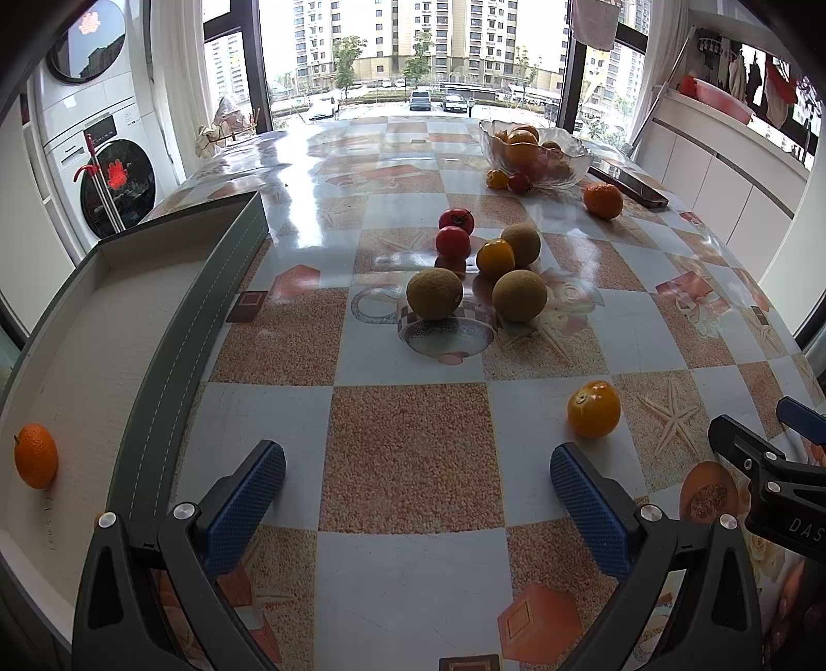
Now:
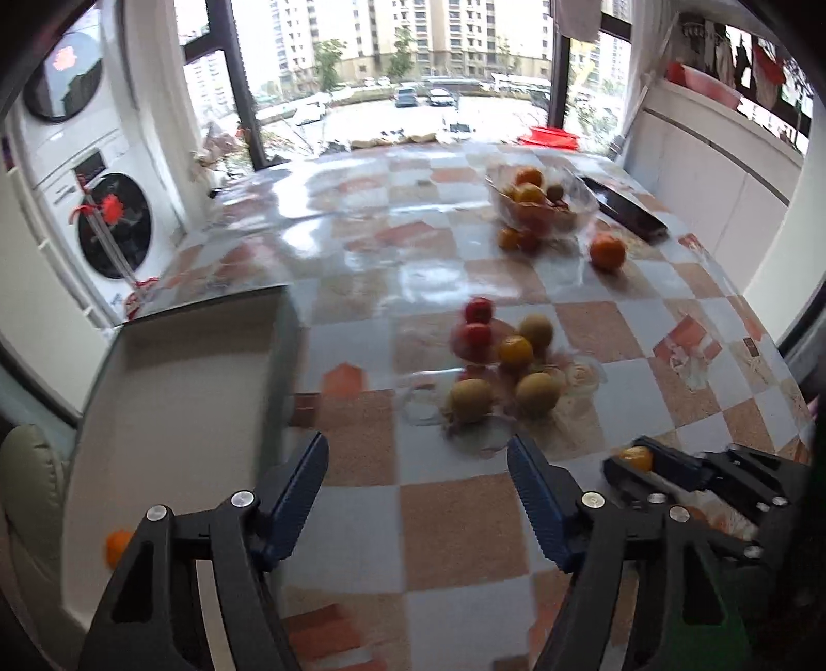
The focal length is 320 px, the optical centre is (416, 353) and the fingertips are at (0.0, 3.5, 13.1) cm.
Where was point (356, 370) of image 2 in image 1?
[313, 271]
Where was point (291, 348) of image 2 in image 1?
[250, 253]
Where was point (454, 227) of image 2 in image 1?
[442, 170]
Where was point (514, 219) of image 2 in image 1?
[505, 165]
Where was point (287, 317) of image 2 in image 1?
[251, 223]
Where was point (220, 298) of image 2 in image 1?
[191, 209]
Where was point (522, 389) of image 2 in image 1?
[500, 284]
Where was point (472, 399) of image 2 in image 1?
[437, 285]
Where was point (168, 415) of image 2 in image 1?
[116, 322]
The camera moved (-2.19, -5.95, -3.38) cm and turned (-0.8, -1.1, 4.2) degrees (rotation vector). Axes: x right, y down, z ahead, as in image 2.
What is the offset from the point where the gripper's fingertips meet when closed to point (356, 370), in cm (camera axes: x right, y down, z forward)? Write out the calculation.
In image 1: (313, 271)
Lens distortion: small
With the camera's turn undone = (313, 271) rotated by (0.8, 1.1, -4.2) degrees = (314, 274)
Disparity in y = 274 - 370 = -96 px
Pixels from centre = 274 - 353 = -79 px
Depth = (focal length * move down - pixels from centre * move ahead) / disparity = (320 * (-5.95) - (-79) * (-3.38)) / (-96) = (-1904 - 267.02) / (-96) = -2171.02 / (-96) = 22.6 cm
Right of the camera = (x - centre x) * depth / focal length = (356 - 416) * 22.6 / 320 = -4.2 cm
Down from the camera = (y - centre y) * depth / focal length = (370 - 353) * 22.6 / 320 = 1.2 cm
From the fingertips = (right, down, depth) - fingertips = (-4.2, 1.2, 22.6) - (0.0, 3.5, 13.1) = (-4.2, -2.3, 9.5) cm
Between the fingers? no
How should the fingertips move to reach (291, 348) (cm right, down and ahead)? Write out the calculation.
In image 1: (250, 253)
Lens distortion: too large to triangulate
Depth: about 21.6 cm
Right of the camera: about -8.9 cm
Down from the camera: about -0.3 cm
From the fingertips = (right, down, depth) - fingertips = (-8.9, -0.3, 21.6) - (0.0, 3.5, 13.1) = (-8.9, -3.8, 8.5) cm
Between the fingers? no
